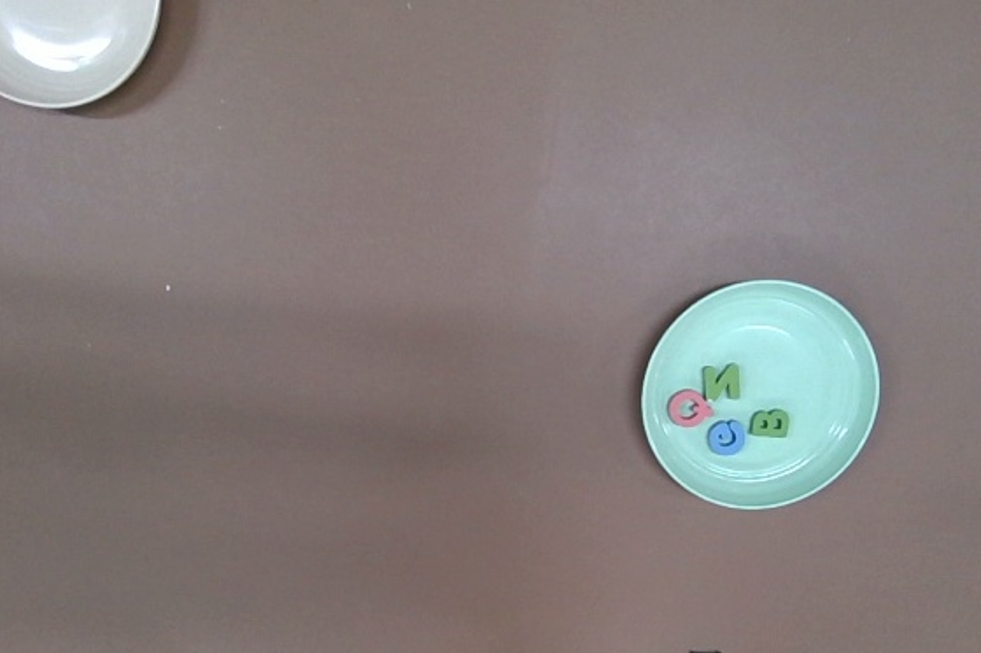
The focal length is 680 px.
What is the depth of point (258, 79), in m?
0.549
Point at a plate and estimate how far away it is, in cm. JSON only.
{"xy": [761, 389], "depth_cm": 58.9}
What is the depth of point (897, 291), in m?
0.564
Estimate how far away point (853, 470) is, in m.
0.602
